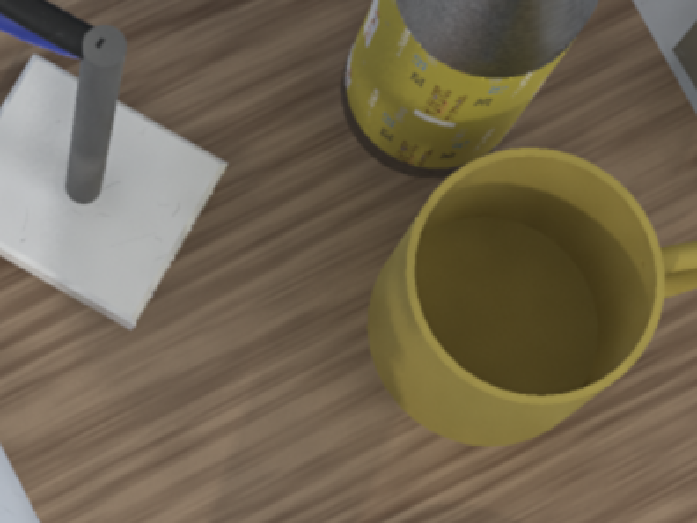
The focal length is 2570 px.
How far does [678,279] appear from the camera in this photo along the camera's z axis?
3.164ft

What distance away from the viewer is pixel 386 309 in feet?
3.065

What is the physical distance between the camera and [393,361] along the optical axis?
944 millimetres

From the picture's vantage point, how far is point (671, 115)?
1.015 m

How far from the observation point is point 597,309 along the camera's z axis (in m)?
0.986

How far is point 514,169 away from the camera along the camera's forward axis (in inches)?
36.38

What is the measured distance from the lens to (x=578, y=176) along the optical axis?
91.9cm

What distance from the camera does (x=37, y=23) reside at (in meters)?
0.798

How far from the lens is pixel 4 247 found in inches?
37.48
